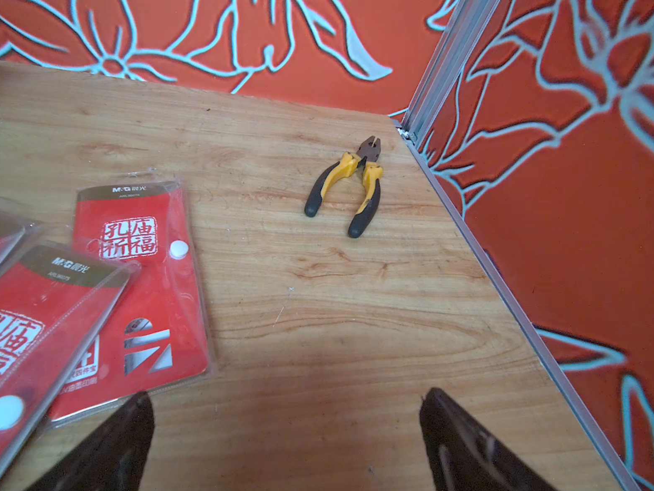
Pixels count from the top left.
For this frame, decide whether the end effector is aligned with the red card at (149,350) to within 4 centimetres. no
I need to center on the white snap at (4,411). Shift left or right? left
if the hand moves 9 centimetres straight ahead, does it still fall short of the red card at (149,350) no
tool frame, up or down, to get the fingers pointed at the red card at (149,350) down
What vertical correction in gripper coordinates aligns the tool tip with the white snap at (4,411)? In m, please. down 0.033
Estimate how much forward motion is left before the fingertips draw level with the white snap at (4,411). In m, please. 0.019
